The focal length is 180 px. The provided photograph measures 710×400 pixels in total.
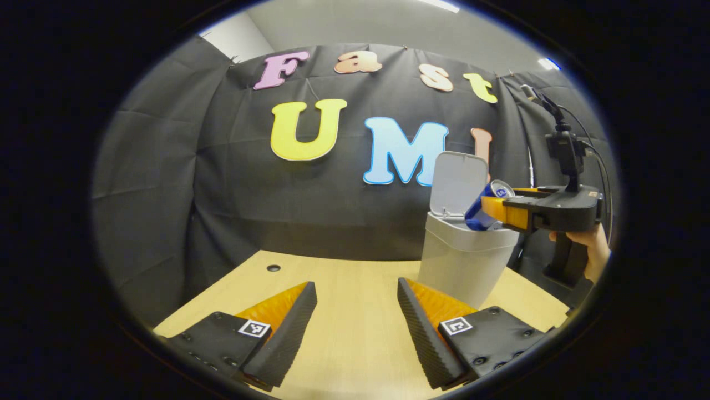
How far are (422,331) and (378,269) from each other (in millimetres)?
657

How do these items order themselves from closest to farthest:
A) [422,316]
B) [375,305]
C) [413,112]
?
[422,316], [375,305], [413,112]

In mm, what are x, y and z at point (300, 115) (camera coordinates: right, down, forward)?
(-217, -414, 625)

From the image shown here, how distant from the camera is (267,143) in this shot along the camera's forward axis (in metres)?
0.647

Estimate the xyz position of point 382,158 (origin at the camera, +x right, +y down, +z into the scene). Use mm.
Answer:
(110, -198, 641)

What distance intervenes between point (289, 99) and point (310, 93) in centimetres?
9.6

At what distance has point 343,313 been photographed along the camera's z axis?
0.407 meters

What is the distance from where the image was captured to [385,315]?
0.393m

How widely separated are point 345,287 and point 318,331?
23.3 cm

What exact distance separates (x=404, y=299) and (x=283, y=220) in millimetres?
681

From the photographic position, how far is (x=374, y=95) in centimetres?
60.0

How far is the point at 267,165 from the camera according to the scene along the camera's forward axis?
663mm

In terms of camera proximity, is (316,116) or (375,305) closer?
(375,305)

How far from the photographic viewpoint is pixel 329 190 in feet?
2.238

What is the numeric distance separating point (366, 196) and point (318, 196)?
191mm

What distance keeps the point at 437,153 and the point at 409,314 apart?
0.692m

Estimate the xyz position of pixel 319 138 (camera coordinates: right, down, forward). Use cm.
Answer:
(-13.2, -29.3, 63.9)

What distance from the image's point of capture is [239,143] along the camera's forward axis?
2.106 feet

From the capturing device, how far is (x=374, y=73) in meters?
0.575

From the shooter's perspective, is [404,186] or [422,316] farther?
[404,186]

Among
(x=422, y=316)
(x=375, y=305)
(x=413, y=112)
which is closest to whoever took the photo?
(x=422, y=316)

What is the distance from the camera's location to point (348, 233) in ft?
2.355

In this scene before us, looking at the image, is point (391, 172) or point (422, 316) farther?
point (391, 172)
